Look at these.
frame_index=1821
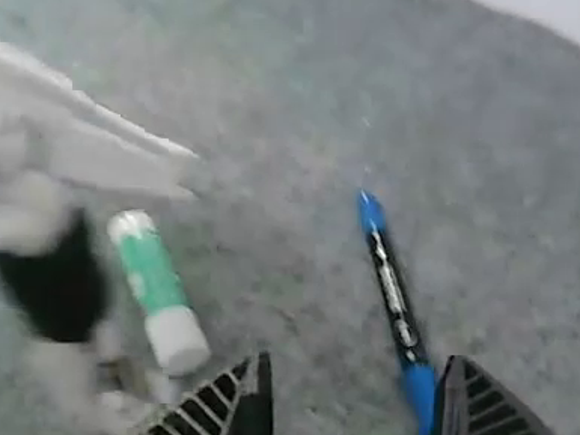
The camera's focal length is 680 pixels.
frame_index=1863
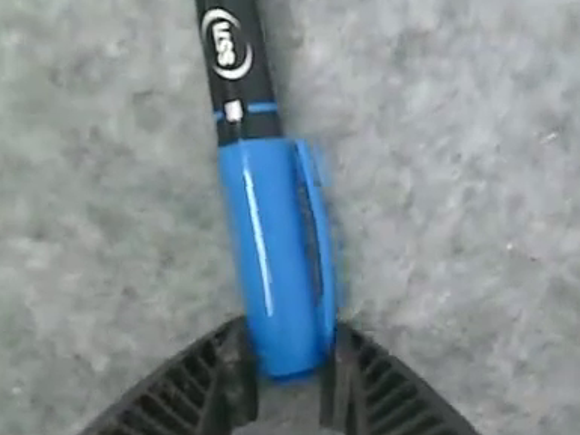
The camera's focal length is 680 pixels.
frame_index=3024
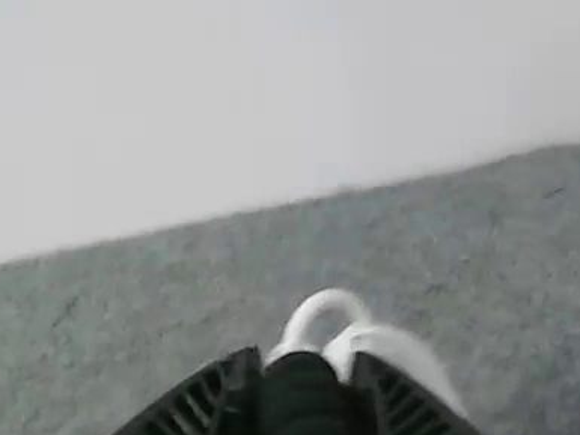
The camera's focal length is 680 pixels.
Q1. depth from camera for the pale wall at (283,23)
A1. Estimated at 40.4 centimeters.

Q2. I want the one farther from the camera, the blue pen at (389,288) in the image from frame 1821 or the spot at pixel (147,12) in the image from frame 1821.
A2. My answer is the spot at pixel (147,12) in the image from frame 1821.

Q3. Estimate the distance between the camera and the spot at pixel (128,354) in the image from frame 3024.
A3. 41.4 centimeters.

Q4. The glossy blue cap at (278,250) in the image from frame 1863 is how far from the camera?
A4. Maybe 13.0 centimeters.

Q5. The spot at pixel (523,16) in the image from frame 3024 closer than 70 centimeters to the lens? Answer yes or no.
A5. yes

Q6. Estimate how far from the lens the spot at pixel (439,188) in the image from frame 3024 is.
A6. The depth is 45.5 centimeters.

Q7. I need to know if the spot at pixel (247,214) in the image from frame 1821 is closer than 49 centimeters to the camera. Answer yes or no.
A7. yes

